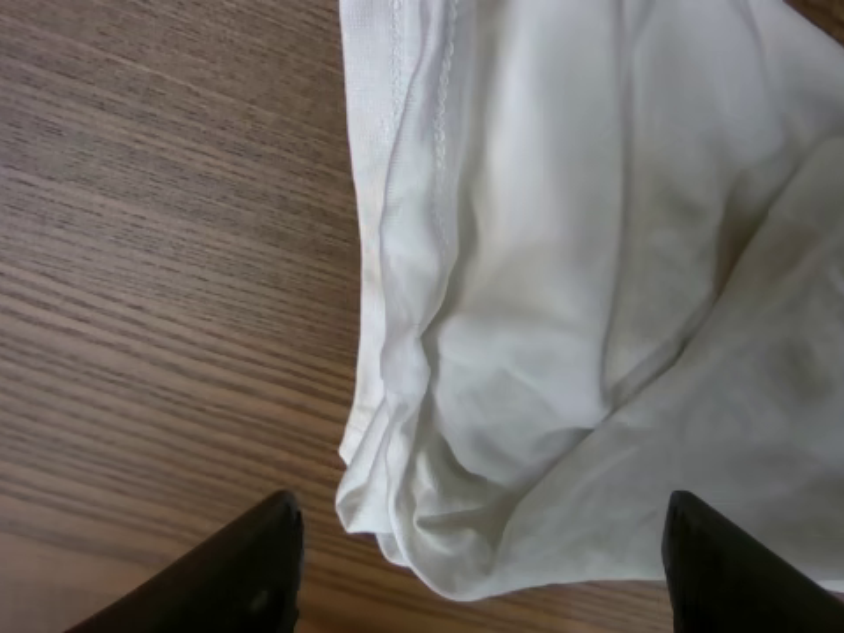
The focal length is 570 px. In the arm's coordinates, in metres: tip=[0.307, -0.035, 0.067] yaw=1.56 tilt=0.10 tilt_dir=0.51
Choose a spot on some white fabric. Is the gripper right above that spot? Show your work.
White fabric: pixel (665, 322)
Where the gripper would land: (473, 328)
Error right in the image ≈ 0.051 m
Error up in the image ≈ -0.001 m
Image right, in the arm's axes = (cos(yaw), sin(yaw)) = (cos(1.56), sin(1.56)) = (0.011, 1.000)
Image up, in the arm's axes = (-sin(yaw), cos(yaw)) = (-1.000, 0.011)
Move = error right × image right + error up × image up = 0.051 × (0.011, 1.000) + (-0.001) × (-1.000, 0.011) = (0.002, 0.051) m
New position = tip + move = (0.307, -0.035) + (0.002, 0.051) = (0.309, 0.016) m
Length of the move = √(0.002² + 0.051²) = 0.051 m
Lined up (within 0.02 m)? 0.051 ≥ 0.02, so no
